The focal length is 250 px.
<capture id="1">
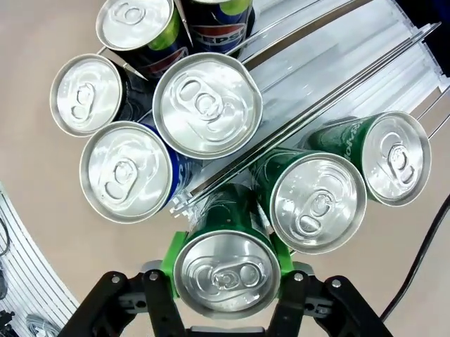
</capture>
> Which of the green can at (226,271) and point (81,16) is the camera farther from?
point (81,16)
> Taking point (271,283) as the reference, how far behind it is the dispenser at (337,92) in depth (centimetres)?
about 13.4 cm
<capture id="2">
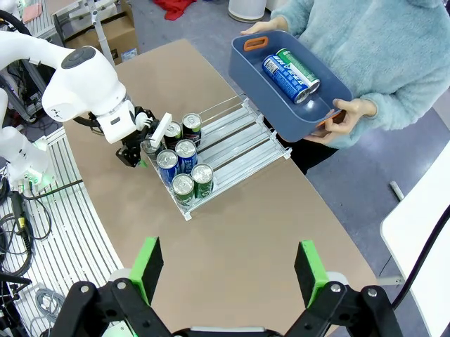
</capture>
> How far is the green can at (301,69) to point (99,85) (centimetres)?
about 46.2 cm
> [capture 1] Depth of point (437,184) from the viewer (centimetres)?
about 24.8 cm
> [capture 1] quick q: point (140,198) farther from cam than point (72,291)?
nope
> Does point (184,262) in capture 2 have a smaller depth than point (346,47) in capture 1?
nope
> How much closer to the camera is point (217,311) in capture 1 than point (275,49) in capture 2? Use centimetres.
54.0 cm
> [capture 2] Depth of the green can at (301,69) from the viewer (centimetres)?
about 57.2 cm
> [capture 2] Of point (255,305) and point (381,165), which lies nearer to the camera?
point (255,305)
